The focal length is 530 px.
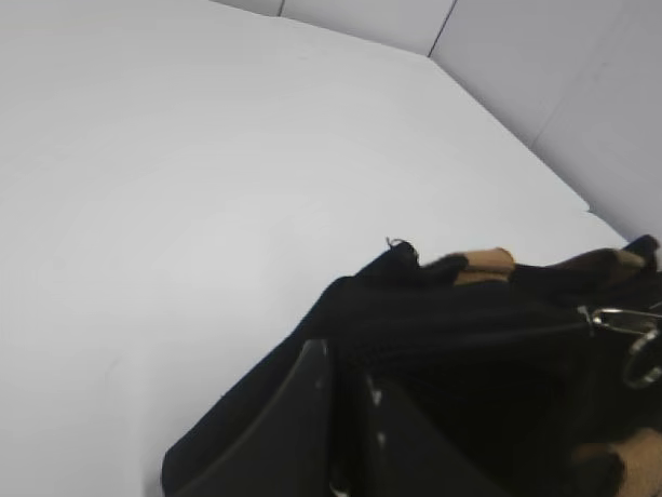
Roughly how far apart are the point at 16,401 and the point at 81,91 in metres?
0.354

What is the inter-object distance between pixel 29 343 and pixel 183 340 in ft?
0.275

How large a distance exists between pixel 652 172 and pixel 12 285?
762mm

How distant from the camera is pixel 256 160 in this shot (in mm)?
542

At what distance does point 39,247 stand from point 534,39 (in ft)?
2.772

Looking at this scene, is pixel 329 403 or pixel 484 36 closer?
pixel 329 403

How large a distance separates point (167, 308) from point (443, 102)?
0.702m

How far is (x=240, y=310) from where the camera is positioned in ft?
1.230

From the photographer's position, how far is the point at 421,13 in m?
1.034

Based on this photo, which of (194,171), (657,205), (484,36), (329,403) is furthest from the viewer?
(484,36)

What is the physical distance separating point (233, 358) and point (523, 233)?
1.363ft

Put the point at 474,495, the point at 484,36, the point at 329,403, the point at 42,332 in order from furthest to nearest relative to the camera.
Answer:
1. the point at 484,36
2. the point at 42,332
3. the point at 329,403
4. the point at 474,495

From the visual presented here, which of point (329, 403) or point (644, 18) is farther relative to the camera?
point (644, 18)

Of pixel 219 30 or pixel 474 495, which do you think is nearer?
pixel 474 495

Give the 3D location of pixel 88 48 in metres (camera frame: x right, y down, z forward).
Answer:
(-0.278, -0.229, 0.608)

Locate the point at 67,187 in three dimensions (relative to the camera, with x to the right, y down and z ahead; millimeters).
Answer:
(-203, -47, 411)

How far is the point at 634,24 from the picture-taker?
2.473 feet

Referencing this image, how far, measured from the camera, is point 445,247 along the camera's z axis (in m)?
0.538

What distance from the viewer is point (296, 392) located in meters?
0.092

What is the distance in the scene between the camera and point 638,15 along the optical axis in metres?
0.748

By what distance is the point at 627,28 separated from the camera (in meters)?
0.761

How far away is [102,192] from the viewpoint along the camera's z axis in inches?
16.56

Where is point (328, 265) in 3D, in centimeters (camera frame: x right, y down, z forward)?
(-0.2, 1.4, 44.8)
